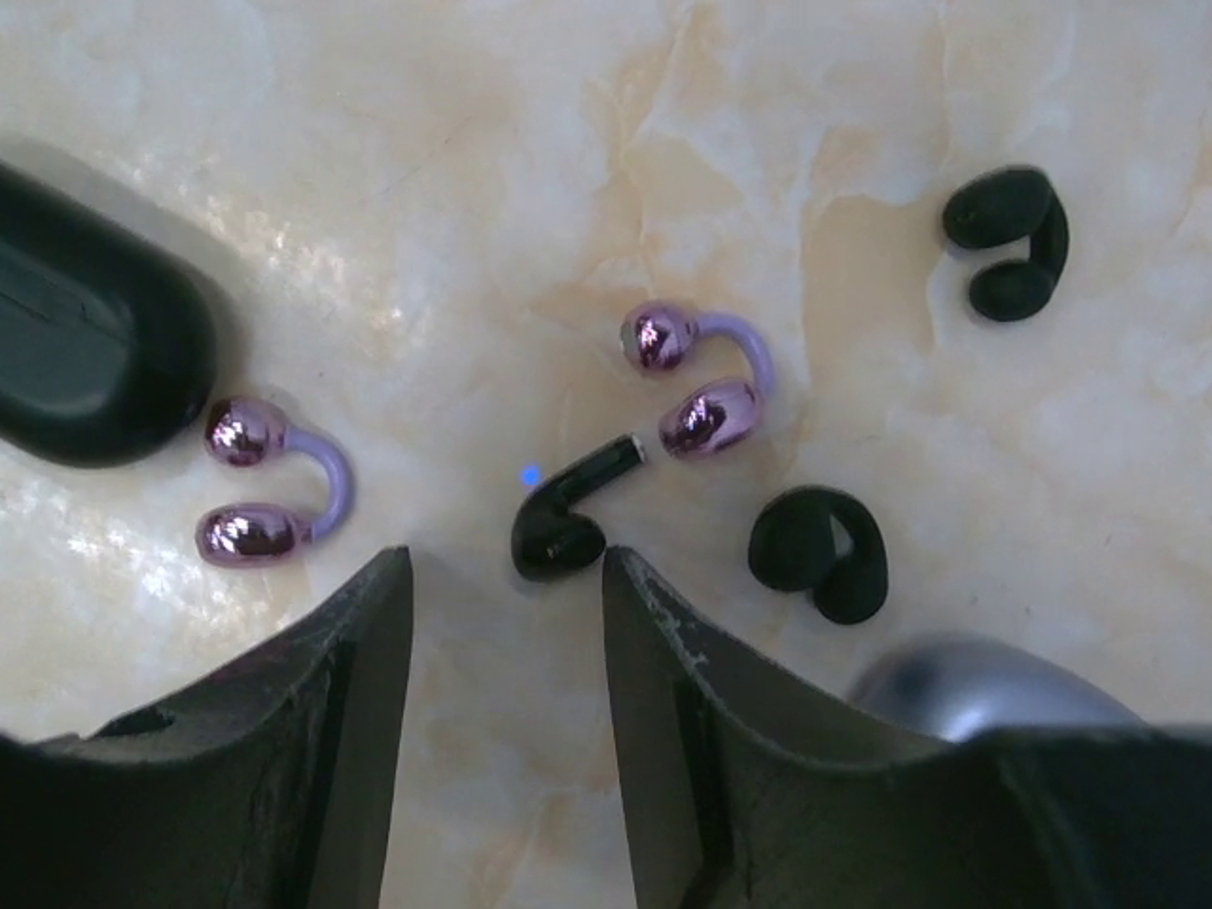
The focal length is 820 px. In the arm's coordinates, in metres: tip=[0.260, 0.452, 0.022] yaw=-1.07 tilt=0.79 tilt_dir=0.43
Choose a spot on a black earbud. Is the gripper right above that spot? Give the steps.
Black earbud: pixel (1004, 209)
Where the gripper would land: (506, 570)
Error right in the image ≈ 0.084 m
Error up in the image ≈ 0.064 m
Image right, in the arm's axes = (cos(yaw), sin(yaw)) = (cos(-1.07), sin(-1.07)) = (0.480, -0.877)
Image up, in the arm's axes = (-sin(yaw), cos(yaw)) = (0.877, 0.480)
Move = error right · image right + error up · image up = 0.084 · (0.480, -0.877) + 0.064 · (0.877, 0.480) = (0.096, -0.043) m
Target = tip + move = (0.260, 0.452) + (0.096, -0.043) = (0.356, 0.409) m
Length of the move = √(0.096² + (-0.043)²) = 0.105 m
Lined up (within 0.02 m)? 0.105 ≥ 0.02, so no
